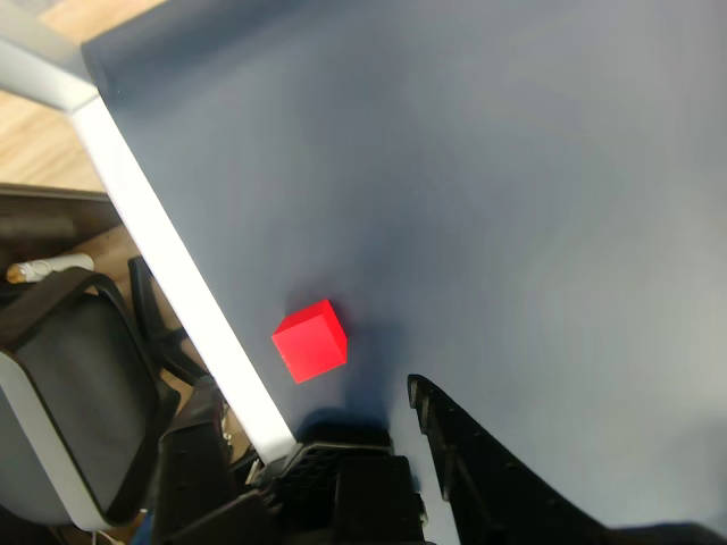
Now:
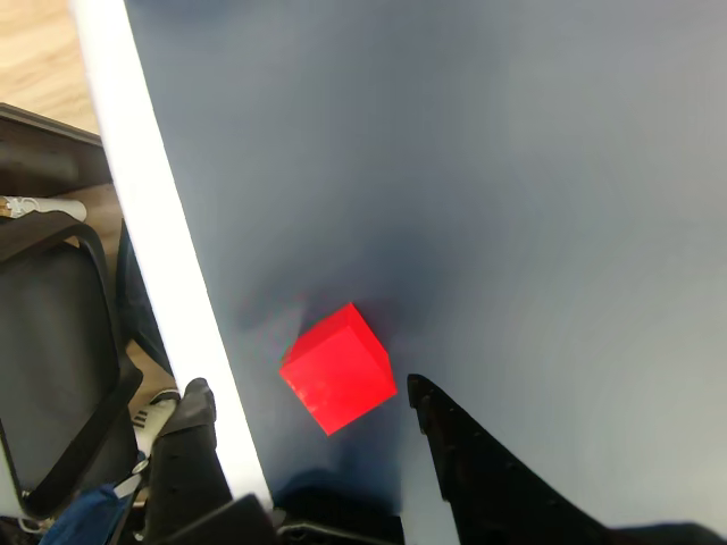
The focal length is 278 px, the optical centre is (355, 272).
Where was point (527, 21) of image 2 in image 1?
out of view
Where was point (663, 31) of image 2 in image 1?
out of view
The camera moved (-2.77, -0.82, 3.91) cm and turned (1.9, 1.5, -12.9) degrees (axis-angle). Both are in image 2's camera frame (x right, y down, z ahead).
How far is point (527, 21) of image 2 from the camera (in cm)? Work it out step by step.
Same point in image 1: out of view, so can't triangulate
Estimated depth ~ 12.6 cm
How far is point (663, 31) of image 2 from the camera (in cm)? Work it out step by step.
Same point in image 1: out of view, so can't triangulate
Estimated depth ~ 12.5 cm
